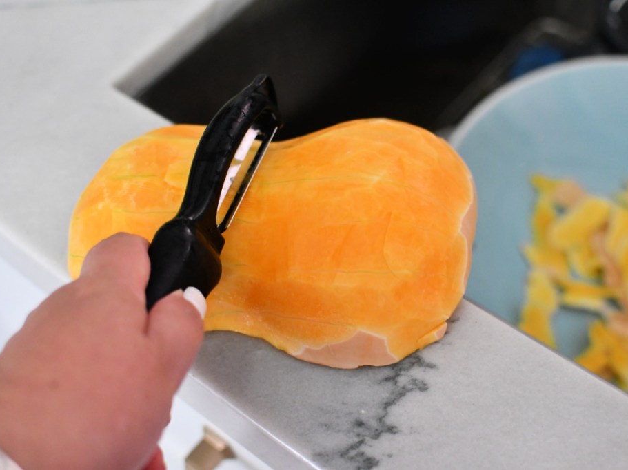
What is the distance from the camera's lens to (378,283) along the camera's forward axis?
31 cm

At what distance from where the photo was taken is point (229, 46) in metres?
0.61

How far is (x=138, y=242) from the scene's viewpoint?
28cm

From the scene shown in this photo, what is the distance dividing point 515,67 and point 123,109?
0.71 meters

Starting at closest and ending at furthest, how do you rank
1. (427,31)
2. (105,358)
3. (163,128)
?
(105,358)
(163,128)
(427,31)

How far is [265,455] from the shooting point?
1.15 ft

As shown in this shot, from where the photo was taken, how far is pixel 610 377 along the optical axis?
0.58m

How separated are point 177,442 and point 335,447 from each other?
0.84ft

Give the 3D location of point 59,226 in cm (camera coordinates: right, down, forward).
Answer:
(-19, -1, 42)

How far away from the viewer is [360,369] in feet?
1.12

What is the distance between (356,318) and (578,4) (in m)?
0.88

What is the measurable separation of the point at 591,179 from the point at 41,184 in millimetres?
670

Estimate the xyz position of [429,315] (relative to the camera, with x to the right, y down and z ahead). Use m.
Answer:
(0.07, 0.05, 0.33)

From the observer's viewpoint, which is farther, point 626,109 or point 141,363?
point 626,109

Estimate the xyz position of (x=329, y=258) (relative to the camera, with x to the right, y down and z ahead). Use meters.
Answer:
(0.01, 0.01, 0.32)

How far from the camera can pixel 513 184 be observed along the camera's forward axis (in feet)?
2.44

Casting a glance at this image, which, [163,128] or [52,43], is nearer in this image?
[163,128]

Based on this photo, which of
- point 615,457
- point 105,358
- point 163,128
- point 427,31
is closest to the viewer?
point 105,358

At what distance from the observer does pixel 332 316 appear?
32cm

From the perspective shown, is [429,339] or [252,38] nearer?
[429,339]

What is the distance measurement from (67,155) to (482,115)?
1.58 ft

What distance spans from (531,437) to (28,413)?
0.85 feet

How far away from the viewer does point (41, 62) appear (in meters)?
0.52
